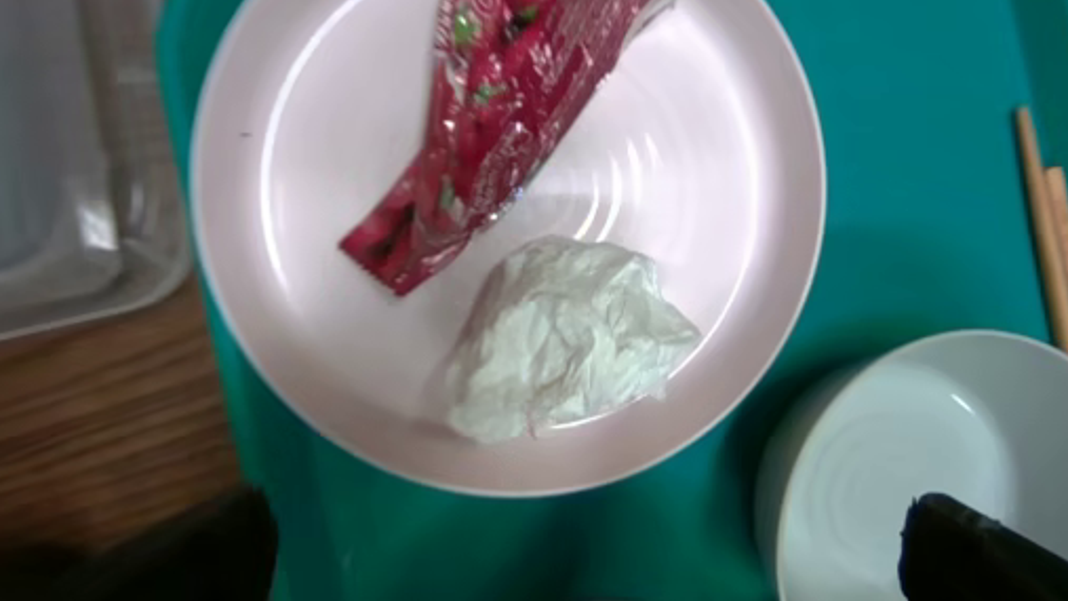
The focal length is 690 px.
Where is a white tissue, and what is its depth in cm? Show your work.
Pixel: (559, 342)
Opposite edges: (524, 245), (589, 418)
Span in pixels = sqrt((589 - 524)^2 + (418 - 245)^2) = 185 px
Physical span: about 5.5 cm
Distance from the camera = focal length * physical span / span in pixels = 690 * 5.5 / 185 = 20.5 cm
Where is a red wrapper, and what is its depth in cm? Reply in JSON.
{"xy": [517, 89], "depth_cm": 20.0}
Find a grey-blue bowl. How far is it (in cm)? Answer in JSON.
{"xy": [970, 467], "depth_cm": 23.7}
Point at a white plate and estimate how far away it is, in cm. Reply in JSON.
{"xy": [298, 131], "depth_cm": 20.7}
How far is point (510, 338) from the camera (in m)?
0.188
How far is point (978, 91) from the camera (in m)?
0.246
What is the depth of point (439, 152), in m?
0.195
